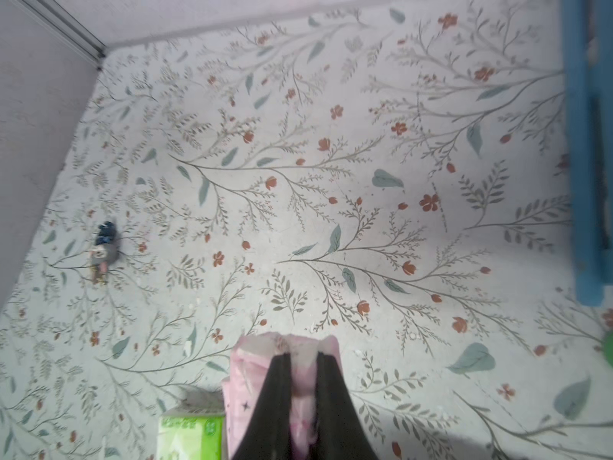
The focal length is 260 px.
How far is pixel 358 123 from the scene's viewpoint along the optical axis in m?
0.287

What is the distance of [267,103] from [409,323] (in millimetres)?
292

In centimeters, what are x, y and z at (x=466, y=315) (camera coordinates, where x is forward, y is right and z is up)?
(21.3, 13.1, -6.5)

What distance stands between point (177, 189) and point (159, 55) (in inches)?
10.31

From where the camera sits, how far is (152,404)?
29.0 centimetres

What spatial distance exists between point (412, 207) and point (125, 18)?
1.952 ft

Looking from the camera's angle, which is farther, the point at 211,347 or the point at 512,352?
the point at 211,347

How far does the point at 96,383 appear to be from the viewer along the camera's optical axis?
32.3 cm

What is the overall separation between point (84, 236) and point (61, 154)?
0.871 feet

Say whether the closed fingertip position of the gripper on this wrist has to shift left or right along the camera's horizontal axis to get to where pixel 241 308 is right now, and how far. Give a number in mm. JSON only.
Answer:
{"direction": "left", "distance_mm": 70}

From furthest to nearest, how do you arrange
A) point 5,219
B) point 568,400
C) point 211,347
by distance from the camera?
point 5,219 → point 211,347 → point 568,400

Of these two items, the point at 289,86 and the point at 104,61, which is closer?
the point at 289,86

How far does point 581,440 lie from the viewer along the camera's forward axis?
17.7 cm

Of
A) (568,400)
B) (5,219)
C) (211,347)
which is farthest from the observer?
(5,219)

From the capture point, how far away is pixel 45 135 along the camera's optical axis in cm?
50.7

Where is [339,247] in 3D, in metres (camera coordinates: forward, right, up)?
(0.262, 0.033, -0.016)

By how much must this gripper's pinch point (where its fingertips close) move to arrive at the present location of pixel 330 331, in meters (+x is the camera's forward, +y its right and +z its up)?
(0.150, 0.024, -0.041)

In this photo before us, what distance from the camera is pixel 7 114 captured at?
0.458 metres

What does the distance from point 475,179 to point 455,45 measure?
14.4 cm

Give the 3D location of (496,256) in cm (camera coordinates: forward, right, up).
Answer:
(21.6, 15.7, -2.0)

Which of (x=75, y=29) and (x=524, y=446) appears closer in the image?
(x=524, y=446)

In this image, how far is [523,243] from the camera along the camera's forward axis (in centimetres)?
21.1

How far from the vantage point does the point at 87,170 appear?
1.429 feet

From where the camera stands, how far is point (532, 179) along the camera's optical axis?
0.717 feet

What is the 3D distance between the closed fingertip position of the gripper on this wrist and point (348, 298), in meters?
0.157

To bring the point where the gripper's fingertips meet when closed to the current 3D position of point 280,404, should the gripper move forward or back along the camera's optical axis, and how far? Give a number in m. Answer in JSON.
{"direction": "back", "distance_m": 0.025}

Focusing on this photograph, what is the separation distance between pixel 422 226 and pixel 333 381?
0.194 meters
